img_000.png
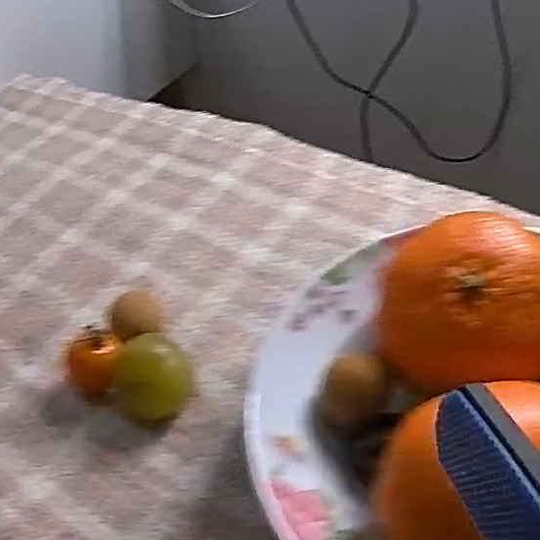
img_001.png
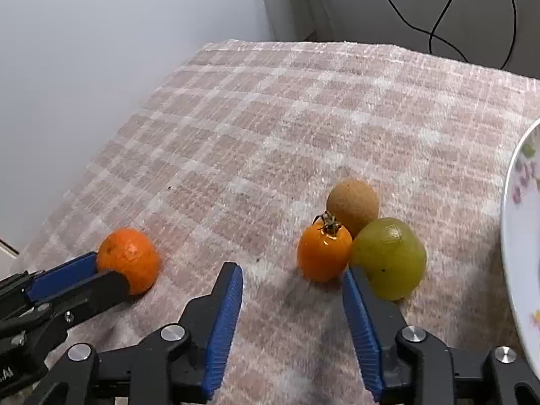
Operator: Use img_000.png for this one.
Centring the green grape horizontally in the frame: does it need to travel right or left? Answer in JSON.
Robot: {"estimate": "right"}
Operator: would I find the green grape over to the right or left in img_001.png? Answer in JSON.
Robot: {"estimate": "right"}
